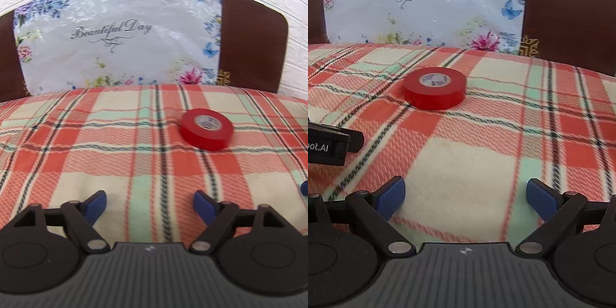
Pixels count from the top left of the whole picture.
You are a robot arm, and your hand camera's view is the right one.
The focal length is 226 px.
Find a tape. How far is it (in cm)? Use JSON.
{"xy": [434, 91], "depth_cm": 22.2}
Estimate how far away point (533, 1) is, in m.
0.329
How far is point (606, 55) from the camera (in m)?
0.343
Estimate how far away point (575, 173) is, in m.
0.162
